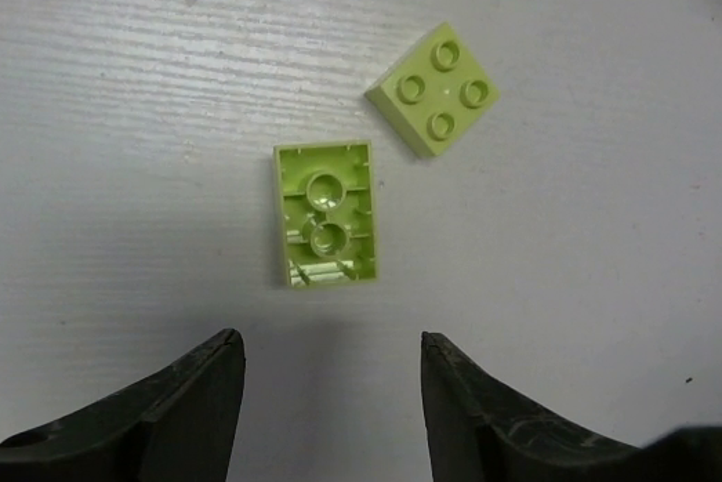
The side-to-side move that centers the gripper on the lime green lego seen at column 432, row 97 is 33 mm to the right.
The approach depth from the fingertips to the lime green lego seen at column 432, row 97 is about 82 mm.
